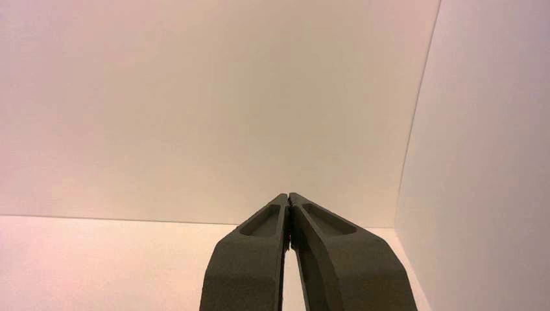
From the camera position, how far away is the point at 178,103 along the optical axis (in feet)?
1.818

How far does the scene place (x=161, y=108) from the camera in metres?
0.560

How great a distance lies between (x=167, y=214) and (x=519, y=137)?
2.220ft

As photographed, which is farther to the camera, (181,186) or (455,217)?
(181,186)

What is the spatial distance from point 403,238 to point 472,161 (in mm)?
276

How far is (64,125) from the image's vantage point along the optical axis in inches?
22.99

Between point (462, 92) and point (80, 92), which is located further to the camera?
point (80, 92)

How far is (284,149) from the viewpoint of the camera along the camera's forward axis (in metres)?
0.592

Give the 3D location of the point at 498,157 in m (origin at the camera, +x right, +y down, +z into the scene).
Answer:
(0.294, 0.005, 0.358)

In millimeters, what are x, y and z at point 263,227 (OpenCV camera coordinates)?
(-4, 25, 95)

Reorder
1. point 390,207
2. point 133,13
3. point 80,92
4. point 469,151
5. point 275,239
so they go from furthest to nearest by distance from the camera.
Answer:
point 390,207 → point 80,92 → point 133,13 → point 469,151 → point 275,239

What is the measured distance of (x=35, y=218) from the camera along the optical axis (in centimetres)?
70.2

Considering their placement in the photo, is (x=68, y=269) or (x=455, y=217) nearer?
(x=455, y=217)

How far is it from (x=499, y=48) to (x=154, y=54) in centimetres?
54.2

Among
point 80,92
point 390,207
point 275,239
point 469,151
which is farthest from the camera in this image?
point 390,207

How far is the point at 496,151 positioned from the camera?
0.361 metres

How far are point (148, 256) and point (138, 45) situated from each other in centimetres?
43.9

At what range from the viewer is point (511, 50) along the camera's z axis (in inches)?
13.24

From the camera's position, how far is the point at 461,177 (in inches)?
16.83

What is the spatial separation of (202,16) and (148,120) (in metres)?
0.237

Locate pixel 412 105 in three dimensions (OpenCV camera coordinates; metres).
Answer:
(0.276, -0.096, 0.546)

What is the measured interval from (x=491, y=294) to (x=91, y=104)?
2.475ft

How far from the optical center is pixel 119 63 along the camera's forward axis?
0.524 metres
